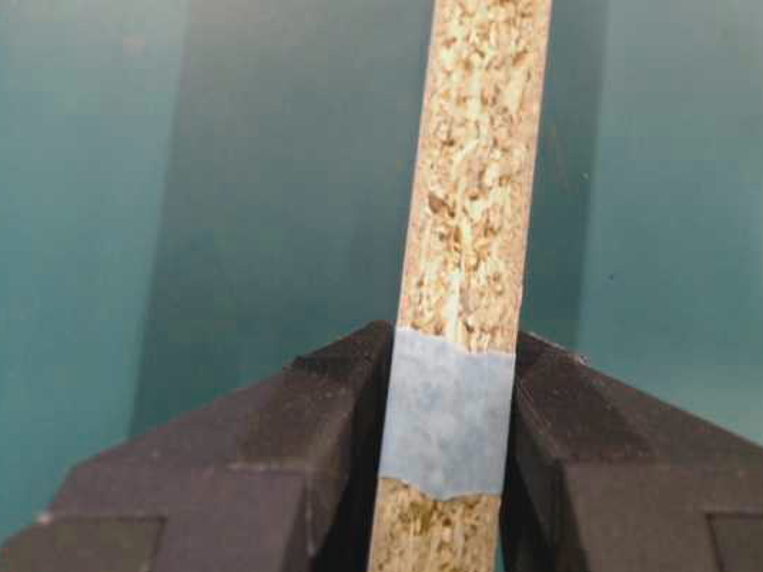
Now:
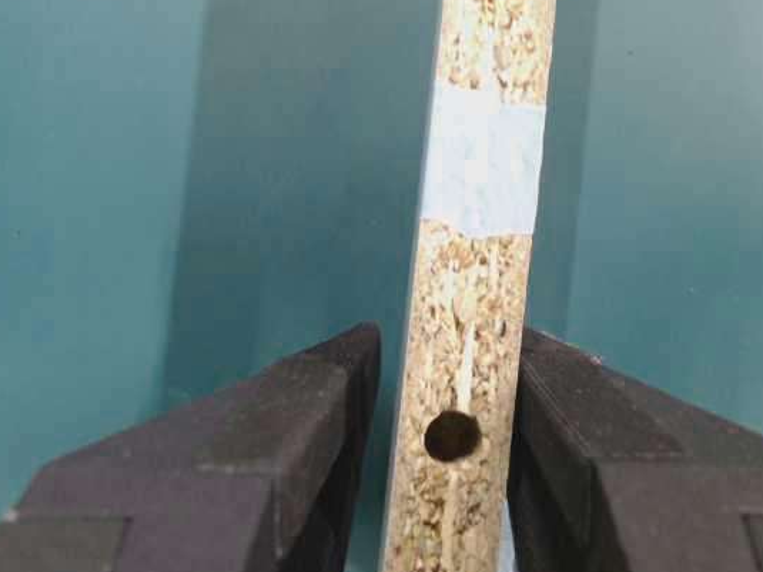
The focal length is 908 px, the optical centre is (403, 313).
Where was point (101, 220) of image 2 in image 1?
[49, 436]
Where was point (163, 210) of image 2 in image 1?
[115, 425]
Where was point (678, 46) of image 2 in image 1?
[662, 249]
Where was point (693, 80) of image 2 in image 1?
[679, 284]
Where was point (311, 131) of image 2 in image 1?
[275, 341]
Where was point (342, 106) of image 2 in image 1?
[309, 314]
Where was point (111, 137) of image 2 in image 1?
[63, 348]
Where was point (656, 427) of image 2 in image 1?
on the gripper
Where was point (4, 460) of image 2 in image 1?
out of view
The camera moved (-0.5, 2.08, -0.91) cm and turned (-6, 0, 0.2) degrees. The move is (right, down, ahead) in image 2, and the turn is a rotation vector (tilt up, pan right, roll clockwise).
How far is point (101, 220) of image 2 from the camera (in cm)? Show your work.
Match in image 1: (49, 436)
Lens distortion: small
Corrected for the turn = (49, 436) rotated by (6, 0, -0.2) degrees = (52, 341)
Shift in y = 341 − 220 = 121 px
Pixels from centre = 341 − 313 = 28 px
Depth = (focal length × move down − pixels from centre × move ahead) ÷ shift = (908 × 2.08 − 28 × (-0.91)) ÷ 121 = (1888.64 − (-25.48)) ÷ 121 = 1914.12 ÷ 121 = 15.8 cm
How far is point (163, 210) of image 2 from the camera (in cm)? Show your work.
Match in image 1: (115, 425)
Lens distortion: small
Corrected for the turn = (115, 425) rotated by (6, 0, -0.2) degrees = (117, 330)
Shift in y = 330 − 210 = 120 px
Pixels from centre = 330 − 313 = 17 px
Depth = (focal length × move down − pixels from centre × move ahead) ÷ shift = (908 × 2.08 − 17 × (-0.91)) ÷ 120 = (1888.64 − (-15.47)) ÷ 120 = 1904.11 ÷ 120 = 15.9 cm
